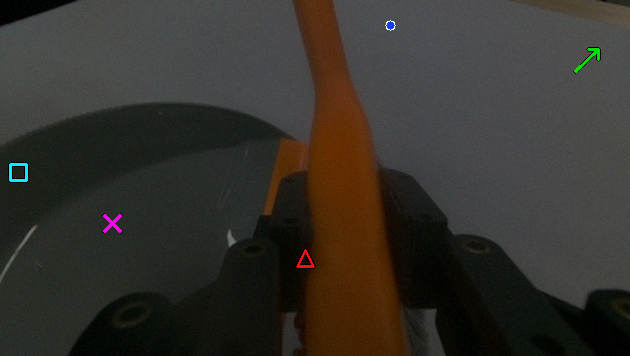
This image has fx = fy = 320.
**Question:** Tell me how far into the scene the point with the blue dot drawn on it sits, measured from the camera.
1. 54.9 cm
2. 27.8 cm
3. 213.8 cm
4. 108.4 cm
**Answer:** 2

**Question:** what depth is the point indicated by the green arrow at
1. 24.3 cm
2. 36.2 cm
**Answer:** 1

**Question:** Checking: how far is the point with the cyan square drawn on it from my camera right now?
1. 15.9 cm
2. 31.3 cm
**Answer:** 1

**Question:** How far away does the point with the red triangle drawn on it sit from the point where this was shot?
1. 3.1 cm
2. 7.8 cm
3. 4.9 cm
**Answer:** 2

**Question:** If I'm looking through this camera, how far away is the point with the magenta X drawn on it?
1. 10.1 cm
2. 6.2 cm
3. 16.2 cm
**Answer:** 3

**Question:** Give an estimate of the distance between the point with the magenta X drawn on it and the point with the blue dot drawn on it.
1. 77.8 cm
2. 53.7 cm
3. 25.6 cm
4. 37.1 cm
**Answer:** 3

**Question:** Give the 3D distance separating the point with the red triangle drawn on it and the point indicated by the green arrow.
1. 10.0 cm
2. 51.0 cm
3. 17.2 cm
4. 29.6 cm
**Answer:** 4

